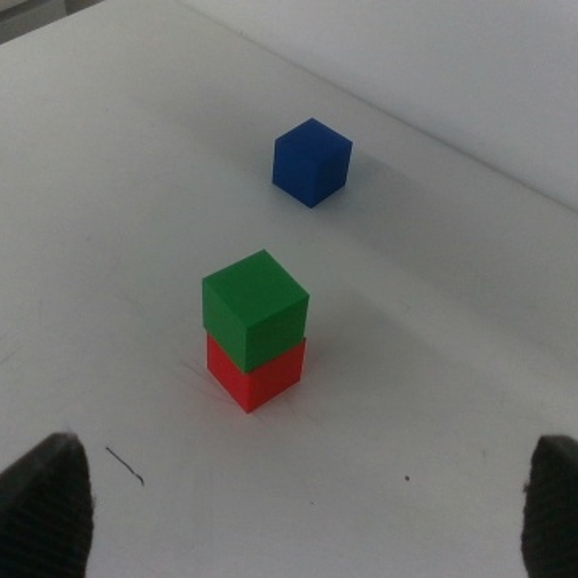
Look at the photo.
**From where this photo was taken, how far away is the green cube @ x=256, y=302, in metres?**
0.454 metres

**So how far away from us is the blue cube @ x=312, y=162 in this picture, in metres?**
0.636 metres

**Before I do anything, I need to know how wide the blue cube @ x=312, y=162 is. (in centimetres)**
7.9 centimetres

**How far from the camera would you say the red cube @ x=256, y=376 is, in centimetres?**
48.8 centimetres

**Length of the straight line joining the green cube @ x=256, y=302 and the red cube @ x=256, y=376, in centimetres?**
6.1 centimetres

